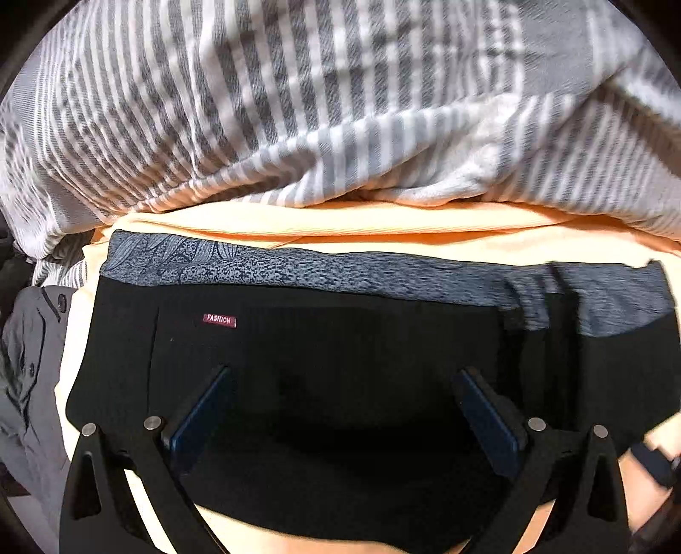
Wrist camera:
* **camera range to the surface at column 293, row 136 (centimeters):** 13.5
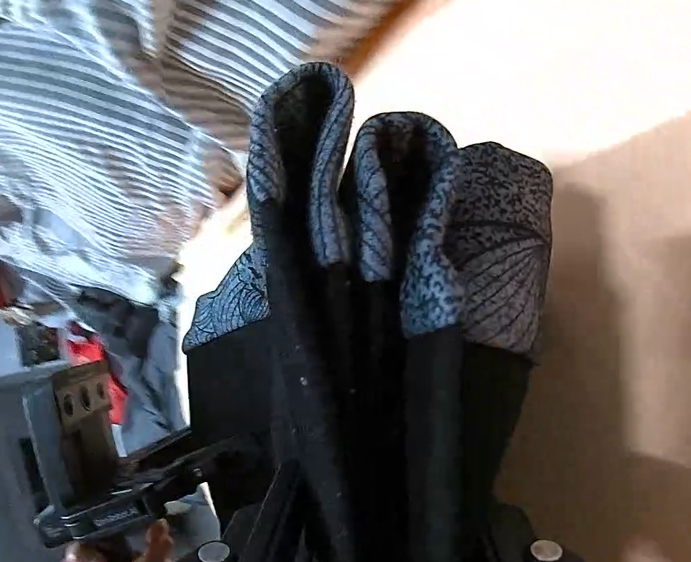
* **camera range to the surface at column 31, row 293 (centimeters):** 82.9
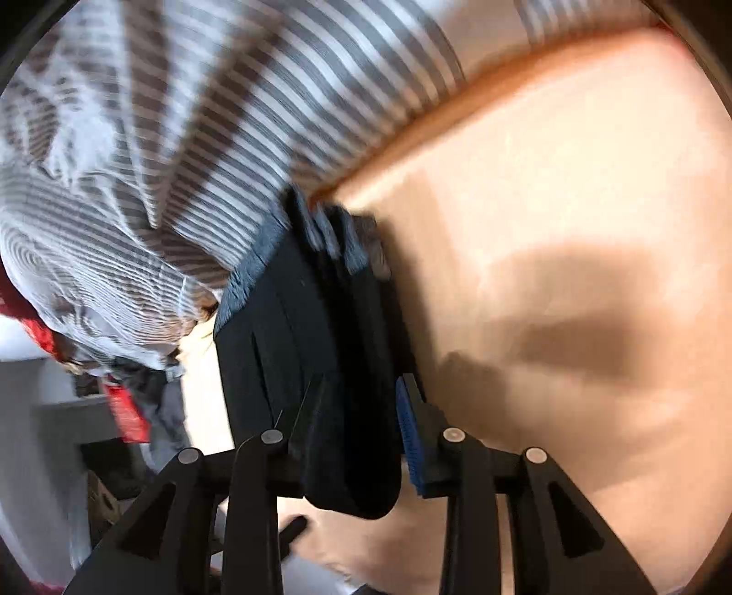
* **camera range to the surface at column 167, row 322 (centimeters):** 43.9
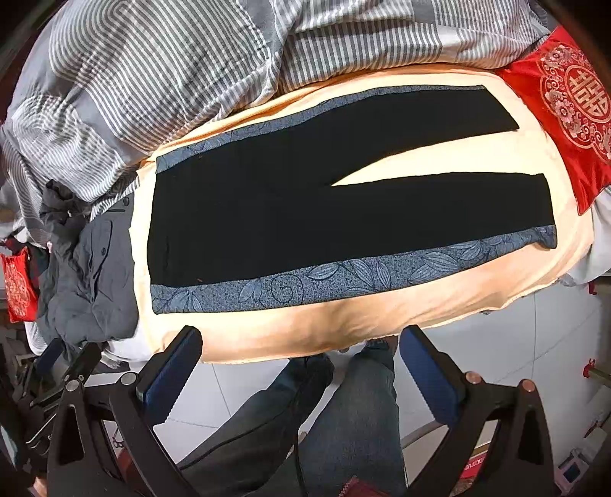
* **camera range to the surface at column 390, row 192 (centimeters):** 34.7
